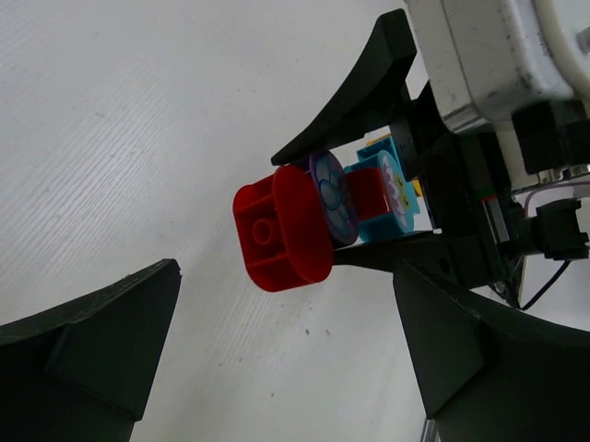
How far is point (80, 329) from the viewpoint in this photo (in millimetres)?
84

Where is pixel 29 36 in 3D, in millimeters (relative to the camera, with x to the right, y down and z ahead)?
(-218, -155, 291)

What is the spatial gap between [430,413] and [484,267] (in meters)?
0.058

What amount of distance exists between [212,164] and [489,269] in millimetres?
282

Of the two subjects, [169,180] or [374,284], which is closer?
[169,180]

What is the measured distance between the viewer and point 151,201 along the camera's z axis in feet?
1.045

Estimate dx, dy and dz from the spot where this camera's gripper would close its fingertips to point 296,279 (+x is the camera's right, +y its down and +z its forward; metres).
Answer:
(0.005, 0.010, 0.028)

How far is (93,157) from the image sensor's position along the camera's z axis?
11.81 inches

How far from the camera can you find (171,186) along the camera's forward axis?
0.331m

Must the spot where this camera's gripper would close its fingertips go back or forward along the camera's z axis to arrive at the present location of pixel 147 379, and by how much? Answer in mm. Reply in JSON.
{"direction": "back", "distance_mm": 29}

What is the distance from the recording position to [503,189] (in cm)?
14.1

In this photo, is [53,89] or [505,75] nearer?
[505,75]

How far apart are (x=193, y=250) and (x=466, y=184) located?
0.832 ft

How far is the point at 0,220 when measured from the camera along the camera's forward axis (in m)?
0.258

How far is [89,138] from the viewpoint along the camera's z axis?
11.84 inches

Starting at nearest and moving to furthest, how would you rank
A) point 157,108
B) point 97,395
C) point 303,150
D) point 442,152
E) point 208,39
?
point 97,395
point 442,152
point 303,150
point 157,108
point 208,39

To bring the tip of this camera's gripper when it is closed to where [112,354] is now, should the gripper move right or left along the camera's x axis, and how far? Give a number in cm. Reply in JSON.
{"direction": "left", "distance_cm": 4.5}

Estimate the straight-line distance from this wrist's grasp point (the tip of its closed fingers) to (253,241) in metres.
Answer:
0.037

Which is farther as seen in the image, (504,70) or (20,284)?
(20,284)

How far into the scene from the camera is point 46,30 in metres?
0.299

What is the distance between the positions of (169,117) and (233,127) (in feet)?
0.217

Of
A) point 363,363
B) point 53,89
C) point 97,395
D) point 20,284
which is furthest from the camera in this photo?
point 363,363

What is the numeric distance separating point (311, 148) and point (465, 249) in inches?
4.31

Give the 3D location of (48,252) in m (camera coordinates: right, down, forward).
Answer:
(-0.189, 0.020, 0.270)

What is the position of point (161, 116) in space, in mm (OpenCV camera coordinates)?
(-128, -103, 338)

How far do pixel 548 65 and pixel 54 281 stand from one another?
314 mm

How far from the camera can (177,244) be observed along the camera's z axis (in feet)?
1.061
